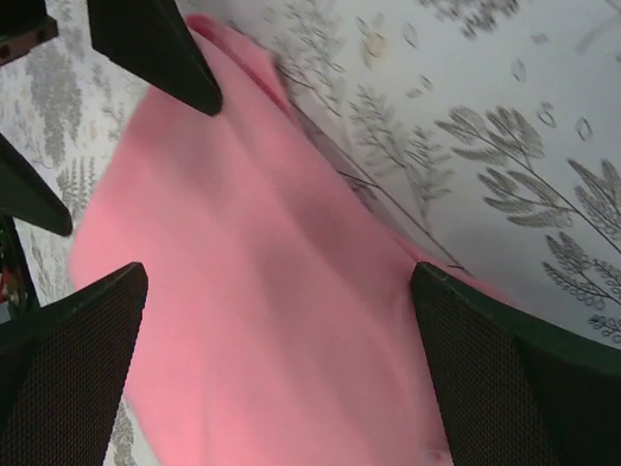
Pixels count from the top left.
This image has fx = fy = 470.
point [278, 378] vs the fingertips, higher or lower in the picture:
Lower.
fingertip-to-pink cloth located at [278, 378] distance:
7.0 centimeters.
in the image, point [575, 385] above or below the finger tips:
Below.
